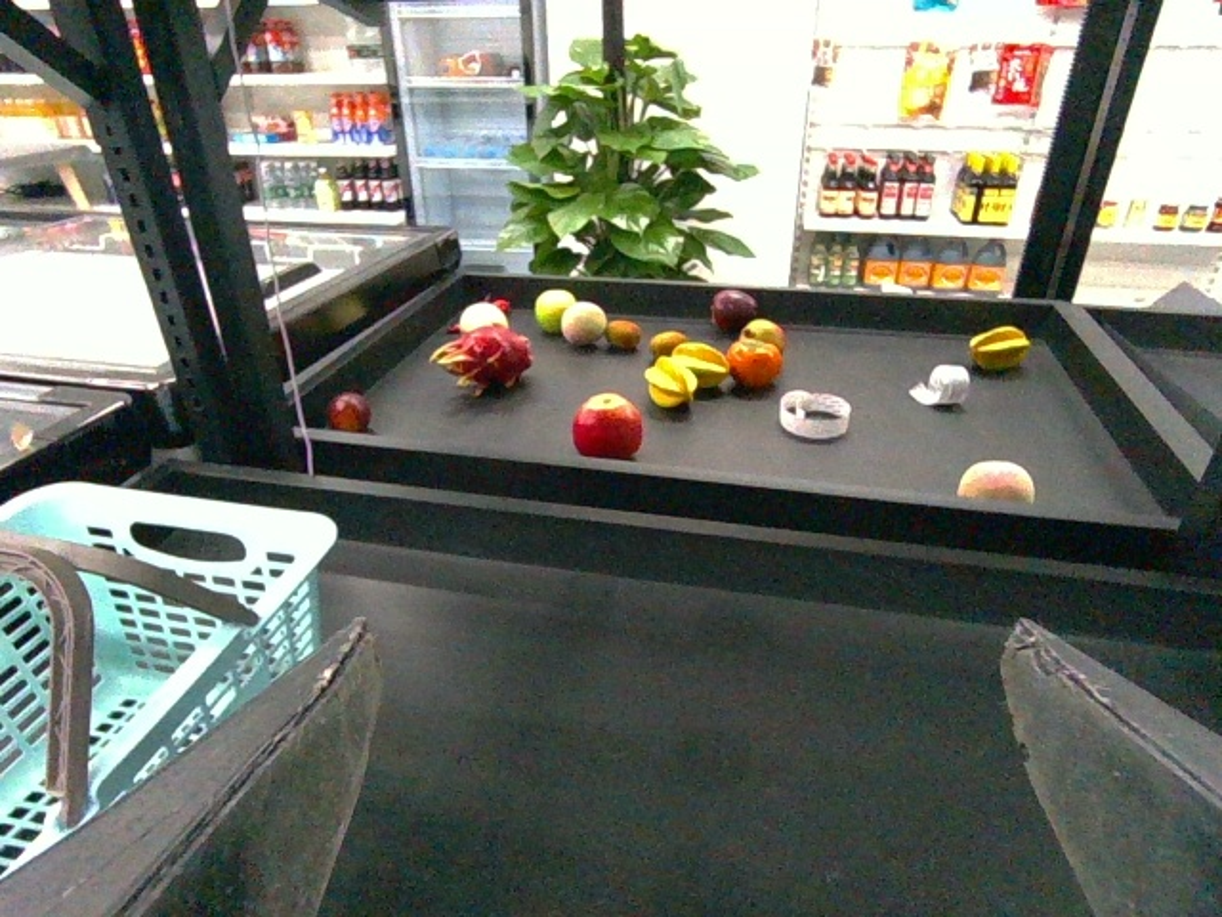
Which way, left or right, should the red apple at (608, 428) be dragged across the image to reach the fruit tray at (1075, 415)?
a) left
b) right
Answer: b
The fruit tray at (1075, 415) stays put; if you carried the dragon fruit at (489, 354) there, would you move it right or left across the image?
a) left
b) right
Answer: b
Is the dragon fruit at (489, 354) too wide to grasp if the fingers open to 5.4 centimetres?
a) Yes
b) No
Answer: a
